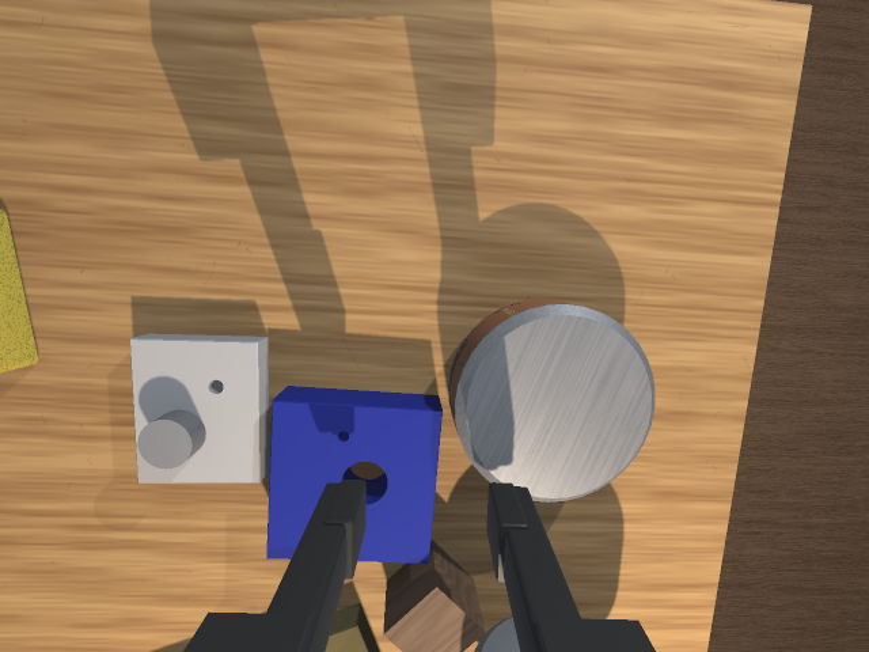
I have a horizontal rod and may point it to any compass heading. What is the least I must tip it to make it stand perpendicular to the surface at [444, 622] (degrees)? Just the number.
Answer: 90
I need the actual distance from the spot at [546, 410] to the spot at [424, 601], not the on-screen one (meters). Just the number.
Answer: 0.10
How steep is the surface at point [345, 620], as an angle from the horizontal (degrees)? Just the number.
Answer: 90
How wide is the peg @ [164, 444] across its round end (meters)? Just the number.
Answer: 0.02
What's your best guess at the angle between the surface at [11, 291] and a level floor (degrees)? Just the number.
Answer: 90
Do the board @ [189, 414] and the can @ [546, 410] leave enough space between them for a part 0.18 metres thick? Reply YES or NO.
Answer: NO
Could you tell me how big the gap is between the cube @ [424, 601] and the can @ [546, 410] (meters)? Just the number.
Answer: 0.05
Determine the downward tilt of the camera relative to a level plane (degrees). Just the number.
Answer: 81
